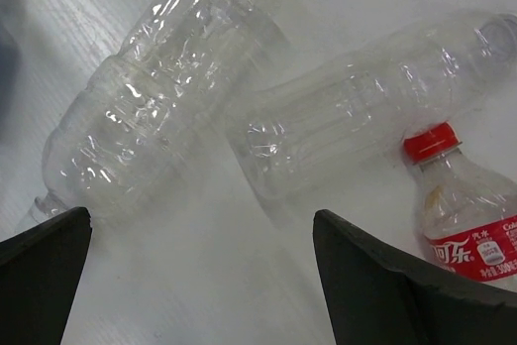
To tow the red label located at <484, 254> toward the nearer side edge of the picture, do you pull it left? no
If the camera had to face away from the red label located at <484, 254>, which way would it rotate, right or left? left
